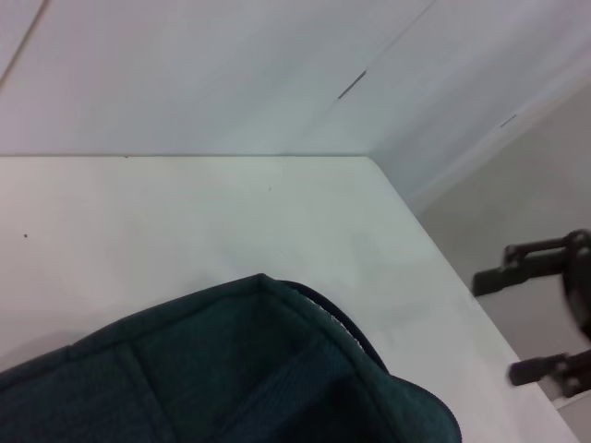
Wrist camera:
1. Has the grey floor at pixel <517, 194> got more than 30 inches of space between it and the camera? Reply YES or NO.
YES
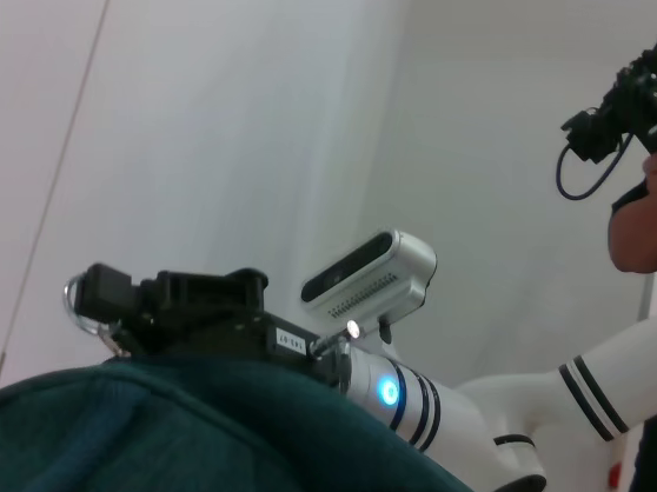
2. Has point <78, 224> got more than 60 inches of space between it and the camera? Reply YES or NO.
NO
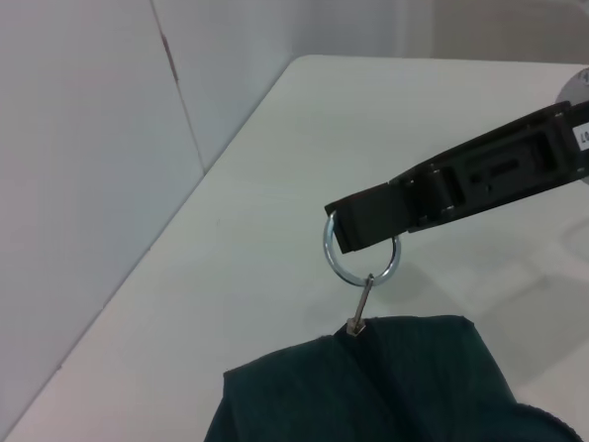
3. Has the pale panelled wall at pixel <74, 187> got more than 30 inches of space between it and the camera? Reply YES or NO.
NO
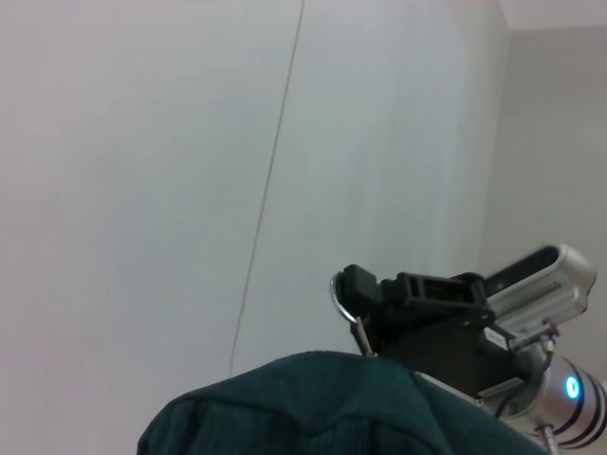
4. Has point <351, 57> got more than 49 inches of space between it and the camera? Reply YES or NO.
NO
